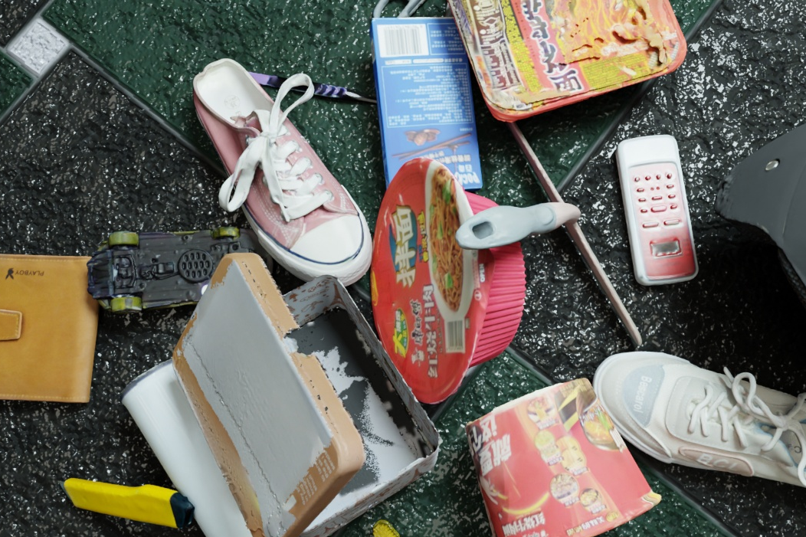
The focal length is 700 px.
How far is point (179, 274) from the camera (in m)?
0.603
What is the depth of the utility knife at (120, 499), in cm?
58.6
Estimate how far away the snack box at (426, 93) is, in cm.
63.1
